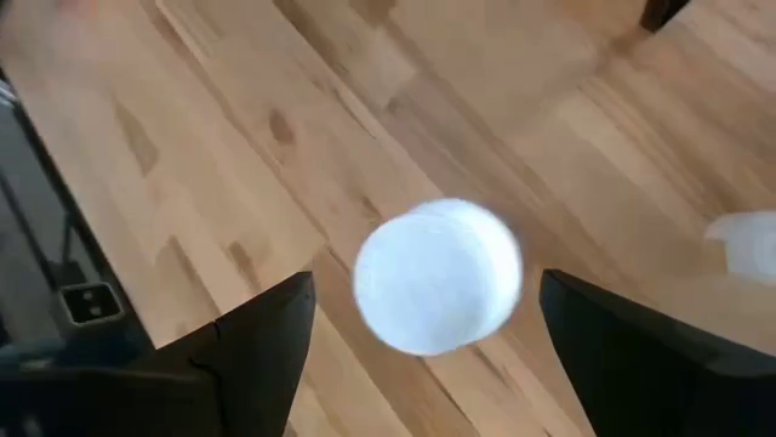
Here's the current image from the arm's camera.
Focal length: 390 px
> How far is the white cap at (x=438, y=272) in front of your fingers, counting only the direction they point? [centimeters] Number only.
2.3
